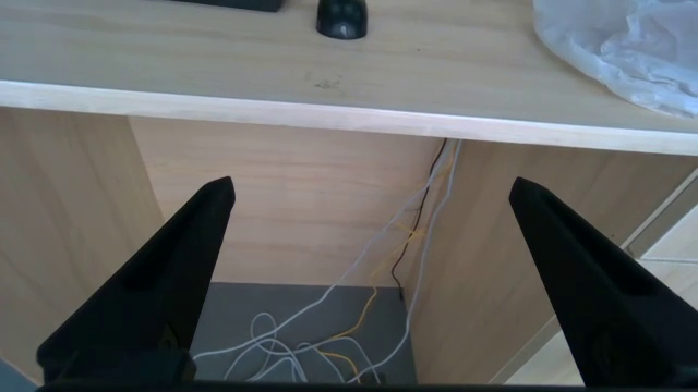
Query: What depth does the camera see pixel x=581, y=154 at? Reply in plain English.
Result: The z-distance from the camera to pixel x=581, y=154 is 0.446m.
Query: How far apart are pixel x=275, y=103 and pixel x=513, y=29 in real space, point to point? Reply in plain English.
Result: Going straight from pixel x=275, y=103 to pixel x=513, y=29 covers 0.287m.
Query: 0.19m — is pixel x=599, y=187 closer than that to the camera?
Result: no
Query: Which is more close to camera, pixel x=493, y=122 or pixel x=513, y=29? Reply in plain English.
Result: Between pixel x=493, y=122 and pixel x=513, y=29, the one that comes first in depth is pixel x=493, y=122.
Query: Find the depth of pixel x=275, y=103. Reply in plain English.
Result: Pixel x=275, y=103 appears at a camera distance of 0.244m.
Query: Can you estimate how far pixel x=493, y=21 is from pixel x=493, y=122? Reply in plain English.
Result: Pixel x=493, y=122 and pixel x=493, y=21 sit about 0.196m from each other.
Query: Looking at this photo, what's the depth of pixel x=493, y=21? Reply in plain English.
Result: In camera coordinates, pixel x=493, y=21 has a depth of 0.380m.
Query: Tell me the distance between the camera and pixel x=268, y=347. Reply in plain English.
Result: The image puts pixel x=268, y=347 at a depth of 1.043m.
